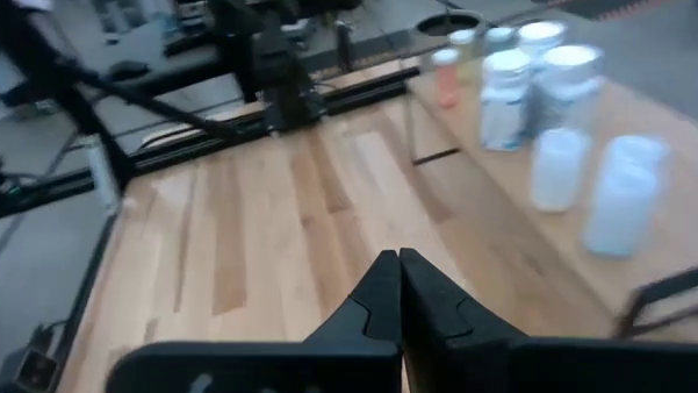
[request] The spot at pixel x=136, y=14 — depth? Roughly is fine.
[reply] 350 centimeters
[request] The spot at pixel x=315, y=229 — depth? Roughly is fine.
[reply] 56 centimeters
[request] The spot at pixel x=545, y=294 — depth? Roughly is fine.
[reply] 40 centimeters
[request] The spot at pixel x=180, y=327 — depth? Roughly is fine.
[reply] 48 centimeters
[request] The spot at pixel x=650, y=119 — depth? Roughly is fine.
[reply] 35 centimeters
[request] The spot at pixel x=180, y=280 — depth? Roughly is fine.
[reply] 54 centimeters
